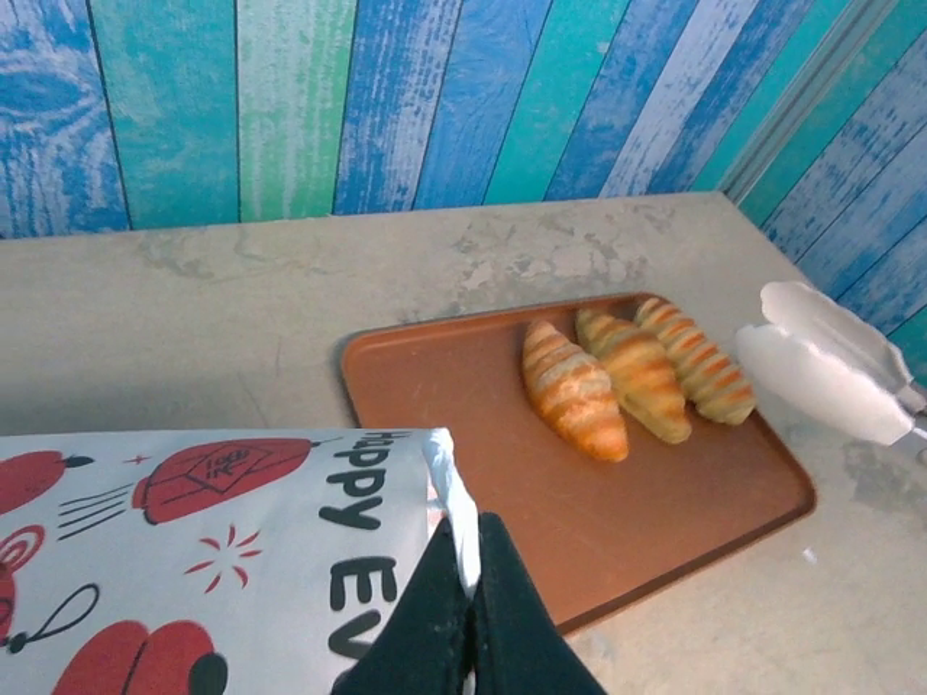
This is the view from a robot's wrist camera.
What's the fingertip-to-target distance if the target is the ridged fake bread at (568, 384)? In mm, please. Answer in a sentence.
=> That's about 373 mm.
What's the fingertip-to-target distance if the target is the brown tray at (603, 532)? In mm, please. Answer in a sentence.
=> That's about 367 mm.
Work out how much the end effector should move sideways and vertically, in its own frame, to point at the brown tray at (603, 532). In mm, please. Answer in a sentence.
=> In the end effector's frame, pointing the fingers straight at the brown tray at (603, 532) calls for a shift of 103 mm to the right and 248 mm down.
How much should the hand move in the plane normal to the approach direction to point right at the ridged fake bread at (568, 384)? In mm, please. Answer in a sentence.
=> Move the gripper 81 mm to the right and 162 mm down.
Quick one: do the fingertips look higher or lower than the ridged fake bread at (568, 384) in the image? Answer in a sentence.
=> In the image, the fingertips appear lower than the ridged fake bread at (568, 384).
